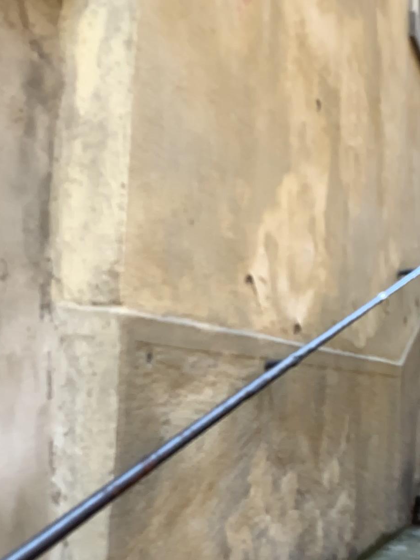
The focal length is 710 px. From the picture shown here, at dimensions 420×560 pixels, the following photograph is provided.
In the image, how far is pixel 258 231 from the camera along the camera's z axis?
6.42ft

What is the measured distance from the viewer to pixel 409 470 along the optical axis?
11.7 feet

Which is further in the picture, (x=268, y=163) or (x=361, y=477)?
(x=361, y=477)

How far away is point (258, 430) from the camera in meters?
1.86

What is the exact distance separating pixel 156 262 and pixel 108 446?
0.40m

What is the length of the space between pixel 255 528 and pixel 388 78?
2460 millimetres

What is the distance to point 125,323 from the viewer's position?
4.32 feet

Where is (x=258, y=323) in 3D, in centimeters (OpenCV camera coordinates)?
(13, 12, 193)

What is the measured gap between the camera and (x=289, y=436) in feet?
6.75

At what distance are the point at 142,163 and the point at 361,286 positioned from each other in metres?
1.70

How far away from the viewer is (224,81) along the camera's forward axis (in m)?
1.81

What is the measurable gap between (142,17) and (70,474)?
915 millimetres

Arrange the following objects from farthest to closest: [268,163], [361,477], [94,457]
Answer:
[361,477] → [268,163] → [94,457]

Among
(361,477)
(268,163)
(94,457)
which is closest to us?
(94,457)

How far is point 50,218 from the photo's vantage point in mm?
1404

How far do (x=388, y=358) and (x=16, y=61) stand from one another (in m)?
2.38

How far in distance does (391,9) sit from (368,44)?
53 centimetres

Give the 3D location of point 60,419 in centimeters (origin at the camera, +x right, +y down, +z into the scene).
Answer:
(-28, 26, 131)

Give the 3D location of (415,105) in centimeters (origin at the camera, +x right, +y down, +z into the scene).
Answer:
(118, -99, 419)

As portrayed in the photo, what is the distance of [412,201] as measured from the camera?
4.00 metres

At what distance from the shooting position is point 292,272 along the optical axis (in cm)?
219
